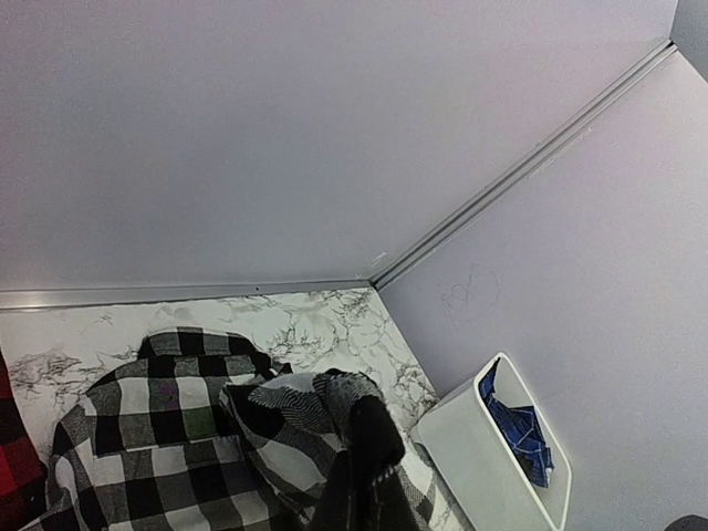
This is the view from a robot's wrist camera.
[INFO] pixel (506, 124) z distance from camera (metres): 0.575
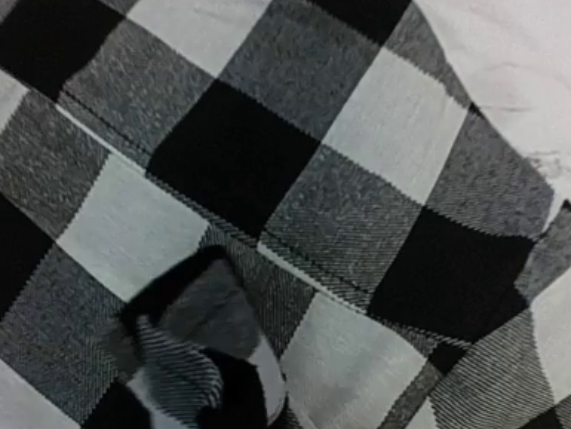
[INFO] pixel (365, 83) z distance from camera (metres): 0.171
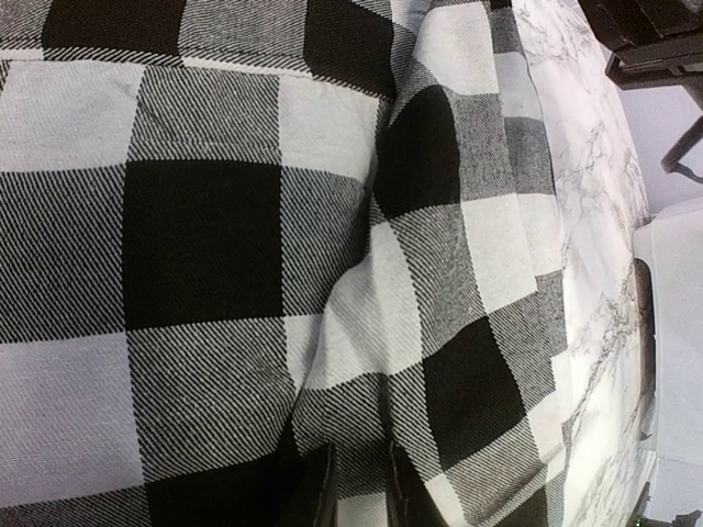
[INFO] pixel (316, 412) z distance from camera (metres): 0.087
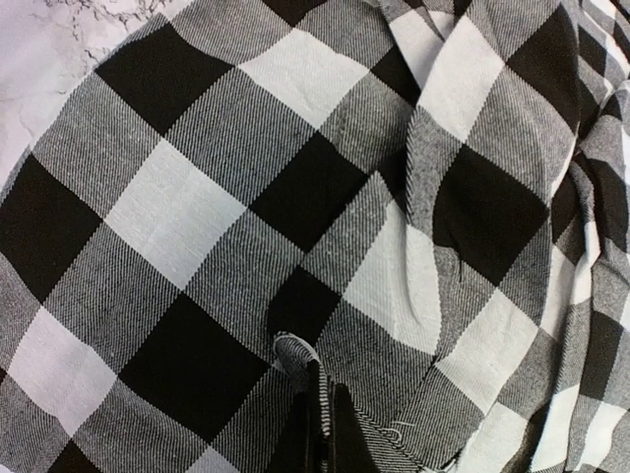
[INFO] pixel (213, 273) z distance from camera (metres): 0.109
